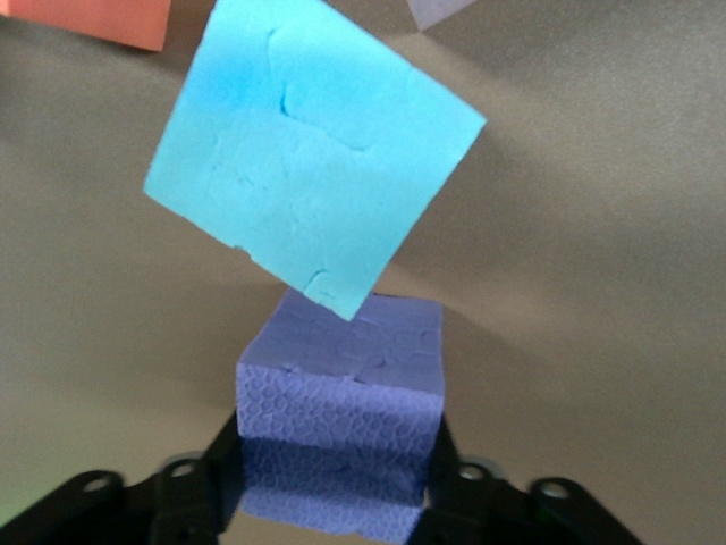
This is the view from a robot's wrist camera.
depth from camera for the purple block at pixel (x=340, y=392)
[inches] 4.6
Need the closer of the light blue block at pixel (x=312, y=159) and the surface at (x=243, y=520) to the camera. light blue block at pixel (x=312, y=159)
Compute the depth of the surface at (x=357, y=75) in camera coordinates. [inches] 3.6
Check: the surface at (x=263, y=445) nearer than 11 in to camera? yes
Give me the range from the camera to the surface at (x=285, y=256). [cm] 10.8
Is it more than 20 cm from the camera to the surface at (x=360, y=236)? no
